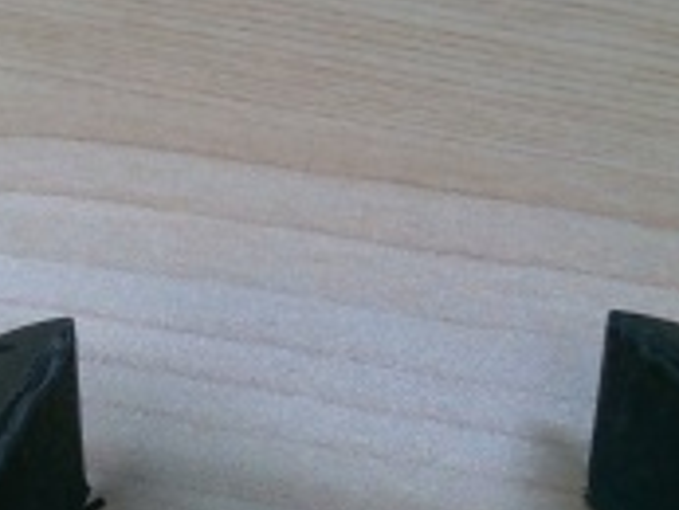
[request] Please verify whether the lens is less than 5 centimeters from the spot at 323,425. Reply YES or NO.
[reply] NO
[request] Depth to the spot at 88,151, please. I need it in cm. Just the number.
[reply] 13.4
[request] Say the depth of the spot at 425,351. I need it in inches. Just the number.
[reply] 4.6
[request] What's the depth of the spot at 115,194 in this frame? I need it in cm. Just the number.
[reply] 12.9
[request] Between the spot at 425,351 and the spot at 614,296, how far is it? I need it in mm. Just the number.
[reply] 28
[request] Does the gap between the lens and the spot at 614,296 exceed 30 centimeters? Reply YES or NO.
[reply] NO
